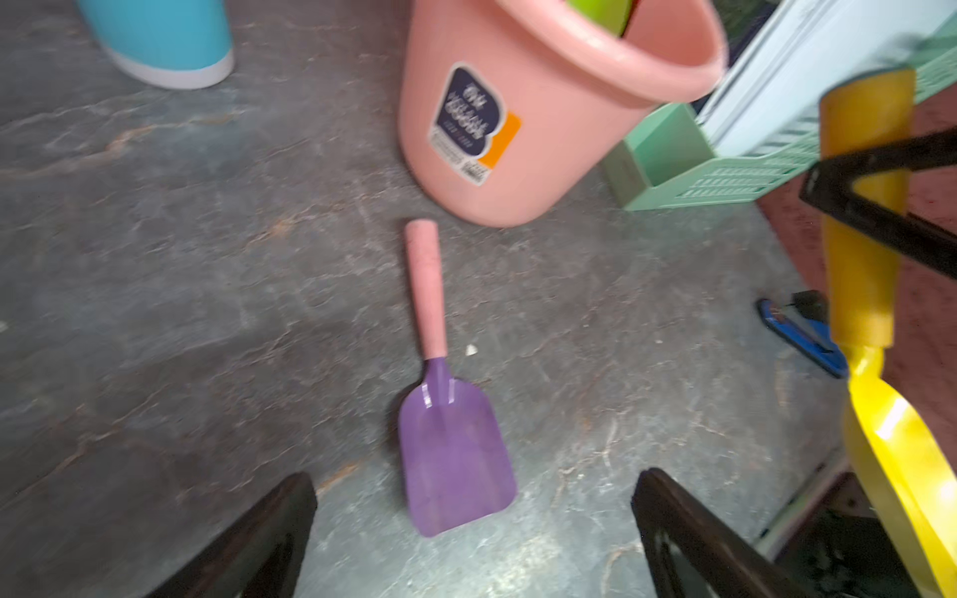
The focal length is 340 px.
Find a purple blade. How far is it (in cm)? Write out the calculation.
Position in the image: (460, 478)
Edge pixels: (402, 455), (498, 429)
Size in pixels = √((498 − 402)² + (455 − 429)²) = 99 px
Physical size ≈ 6.9 cm
Distance = focal length × physical size / size in pixels = 340 × 6.9 / 99 = 23.7 cm
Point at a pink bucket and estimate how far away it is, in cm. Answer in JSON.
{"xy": [526, 90], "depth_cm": 18.7}
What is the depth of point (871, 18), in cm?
34.1
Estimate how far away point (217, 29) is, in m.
0.250
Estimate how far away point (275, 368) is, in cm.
21.7
